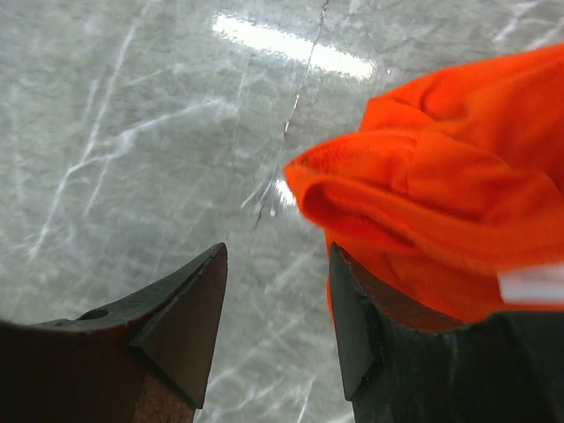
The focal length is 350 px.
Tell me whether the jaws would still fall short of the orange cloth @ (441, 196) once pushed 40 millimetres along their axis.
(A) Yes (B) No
B

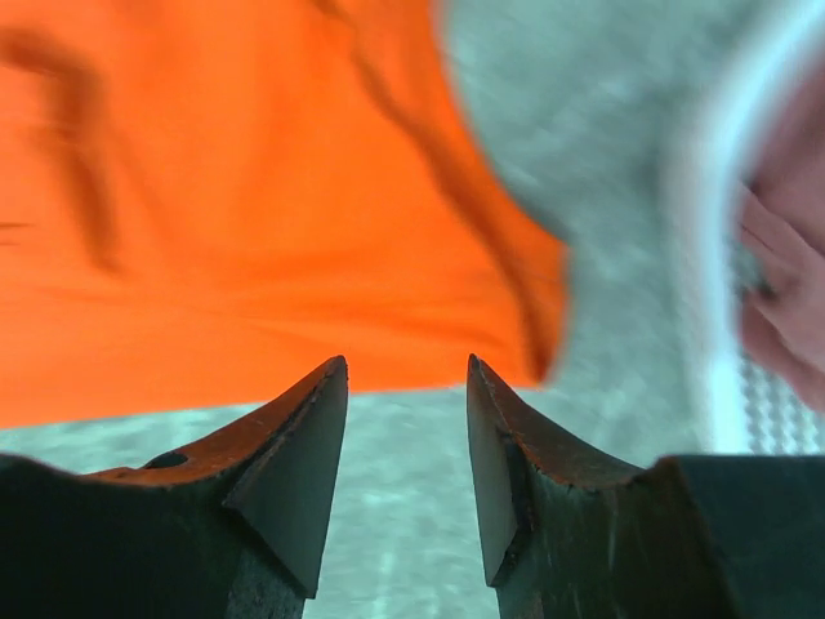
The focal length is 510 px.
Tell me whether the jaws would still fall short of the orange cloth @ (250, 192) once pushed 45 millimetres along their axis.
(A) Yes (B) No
A

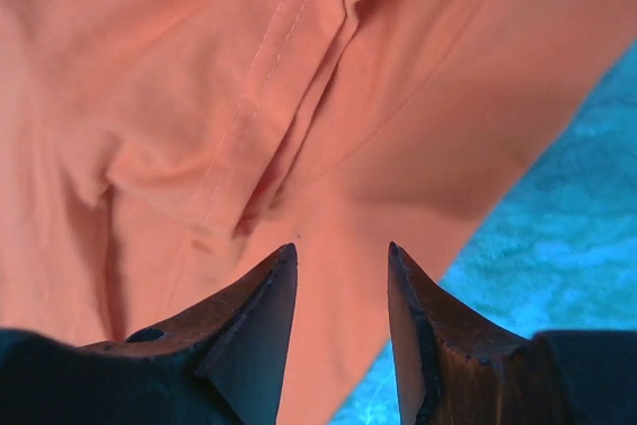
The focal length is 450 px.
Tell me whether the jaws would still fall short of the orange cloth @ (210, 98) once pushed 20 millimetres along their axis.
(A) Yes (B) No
A

